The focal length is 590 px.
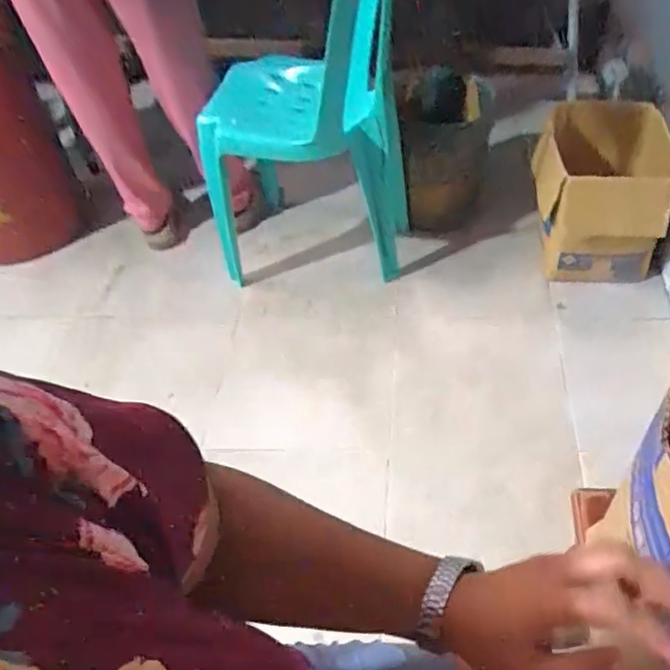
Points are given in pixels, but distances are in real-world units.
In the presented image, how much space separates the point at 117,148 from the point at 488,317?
1.067m

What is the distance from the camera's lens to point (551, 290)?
1.457 m

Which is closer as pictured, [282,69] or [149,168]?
[282,69]

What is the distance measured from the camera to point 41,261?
5.763 ft

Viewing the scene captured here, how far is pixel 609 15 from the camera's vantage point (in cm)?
207.6

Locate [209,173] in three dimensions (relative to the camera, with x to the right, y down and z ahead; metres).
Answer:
(-0.276, -0.362, 1.504)

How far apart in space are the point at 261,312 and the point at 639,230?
0.965 metres

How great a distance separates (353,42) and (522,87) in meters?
0.842

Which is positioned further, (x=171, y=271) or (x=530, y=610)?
(x=171, y=271)

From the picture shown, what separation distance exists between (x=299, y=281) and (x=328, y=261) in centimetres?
9.0

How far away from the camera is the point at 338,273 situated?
1.596m

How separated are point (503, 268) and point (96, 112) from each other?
108.7 centimetres

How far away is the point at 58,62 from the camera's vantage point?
5.346 feet

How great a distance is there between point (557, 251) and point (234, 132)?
774 millimetres

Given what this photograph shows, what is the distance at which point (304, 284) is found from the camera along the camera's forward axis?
1.597 metres

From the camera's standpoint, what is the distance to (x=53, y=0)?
4.895 feet

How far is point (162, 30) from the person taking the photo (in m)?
1.557

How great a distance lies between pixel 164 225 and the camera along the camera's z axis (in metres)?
1.715

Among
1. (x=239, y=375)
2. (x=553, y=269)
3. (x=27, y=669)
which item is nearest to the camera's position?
(x=27, y=669)

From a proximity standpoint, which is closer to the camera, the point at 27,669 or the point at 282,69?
the point at 27,669

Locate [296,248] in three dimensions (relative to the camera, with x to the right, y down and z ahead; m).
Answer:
(-0.092, -0.228, 1.706)

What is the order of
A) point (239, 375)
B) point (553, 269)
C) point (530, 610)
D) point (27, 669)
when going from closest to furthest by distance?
point (27, 669) < point (530, 610) < point (553, 269) < point (239, 375)

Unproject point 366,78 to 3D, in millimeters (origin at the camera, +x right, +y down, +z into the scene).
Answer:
(93, -622, 1567)
